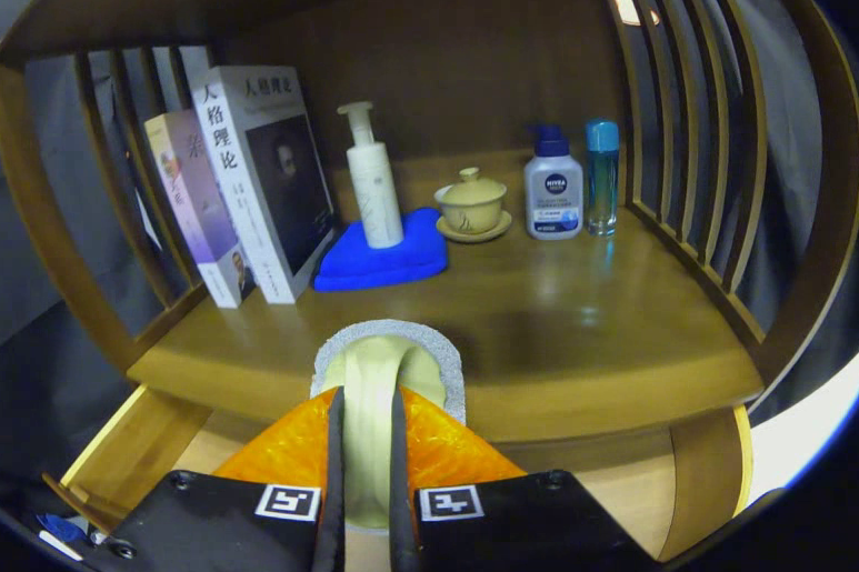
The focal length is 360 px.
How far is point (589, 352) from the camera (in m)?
0.214
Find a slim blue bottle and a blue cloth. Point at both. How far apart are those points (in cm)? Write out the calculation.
Slim blue bottle: pixel (602, 132), depth ≈ 29.7 cm
Blue cloth: pixel (360, 268), depth ≈ 36.7 cm
Offset across the image ≈ 28.7 cm
Depth offset = 36.7 - 29.7 = 7.0 cm
Distance = sqrt(offset across the image^2 + depth offset^2) = sqrt(28.7^2 + 7.0^2) = 29.5 cm
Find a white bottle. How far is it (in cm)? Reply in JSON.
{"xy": [552, 171], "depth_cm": 33.0}
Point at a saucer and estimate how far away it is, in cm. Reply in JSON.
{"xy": [493, 232], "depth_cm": 38.7}
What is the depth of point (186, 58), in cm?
39.4
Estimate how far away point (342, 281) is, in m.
0.365
